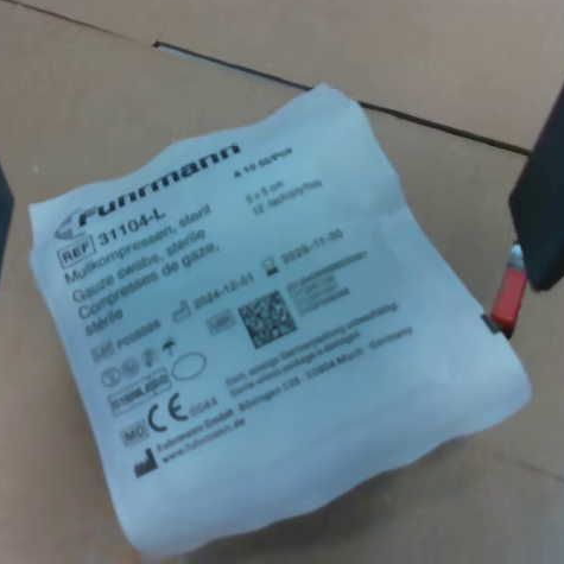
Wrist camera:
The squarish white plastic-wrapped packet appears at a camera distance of 12.4 cm.
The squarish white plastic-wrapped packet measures 6.7 cm across.
